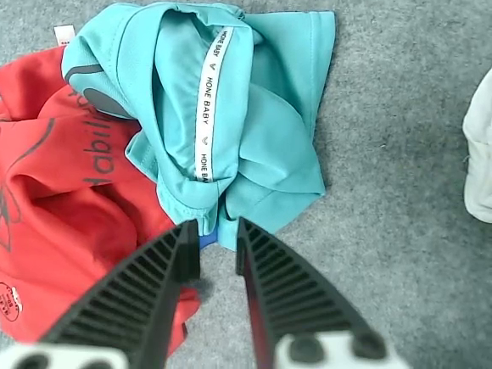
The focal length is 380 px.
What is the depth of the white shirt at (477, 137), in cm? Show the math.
True size ≈ 9.1 cm
Opposite edges: (477, 88), (477, 218)
Size in the image = 218 − 88 = 130 px
Distance = focal length × true size / size in the image = 380 × 9.1 / 130 = 26.6 cm
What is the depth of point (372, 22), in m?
0.30
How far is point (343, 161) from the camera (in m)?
0.29
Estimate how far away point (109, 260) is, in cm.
23.6
